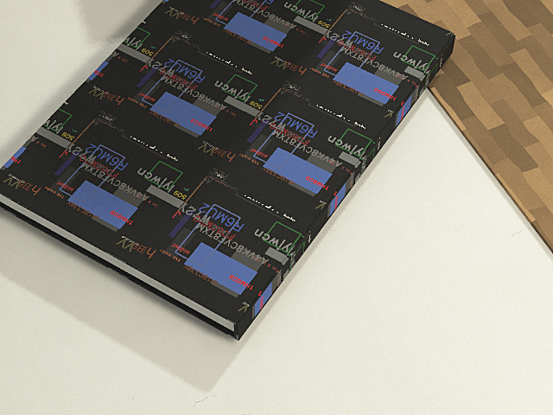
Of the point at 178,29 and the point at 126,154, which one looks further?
the point at 178,29

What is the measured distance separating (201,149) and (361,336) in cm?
10.5

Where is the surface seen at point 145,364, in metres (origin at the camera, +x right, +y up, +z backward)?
(-0.050, -0.060, -0.473)

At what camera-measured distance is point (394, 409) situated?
463 mm

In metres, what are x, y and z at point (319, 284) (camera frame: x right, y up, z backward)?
(0.017, -0.031, -0.495)

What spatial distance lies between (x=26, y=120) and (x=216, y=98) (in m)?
0.085

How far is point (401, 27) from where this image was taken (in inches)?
22.04

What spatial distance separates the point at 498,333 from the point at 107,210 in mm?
163

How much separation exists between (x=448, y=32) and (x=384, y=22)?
29 millimetres

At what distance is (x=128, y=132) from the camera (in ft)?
1.711

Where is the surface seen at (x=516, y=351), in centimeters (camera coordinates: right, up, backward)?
(9.3, -5.6, -47.8)

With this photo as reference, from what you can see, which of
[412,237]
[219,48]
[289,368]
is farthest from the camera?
[219,48]

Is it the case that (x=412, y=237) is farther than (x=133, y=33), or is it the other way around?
(x=133, y=33)

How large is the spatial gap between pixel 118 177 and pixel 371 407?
14.0 centimetres

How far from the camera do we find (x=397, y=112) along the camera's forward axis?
1.743ft

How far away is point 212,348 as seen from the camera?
1.565ft

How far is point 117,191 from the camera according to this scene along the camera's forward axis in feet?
1.651

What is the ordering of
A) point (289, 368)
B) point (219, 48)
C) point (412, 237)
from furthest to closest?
point (219, 48), point (412, 237), point (289, 368)

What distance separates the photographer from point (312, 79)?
1.773ft

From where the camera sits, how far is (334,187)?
1.660 ft

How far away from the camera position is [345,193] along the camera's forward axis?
515 mm

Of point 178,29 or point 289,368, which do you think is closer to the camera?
point 289,368

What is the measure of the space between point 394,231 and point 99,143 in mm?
129
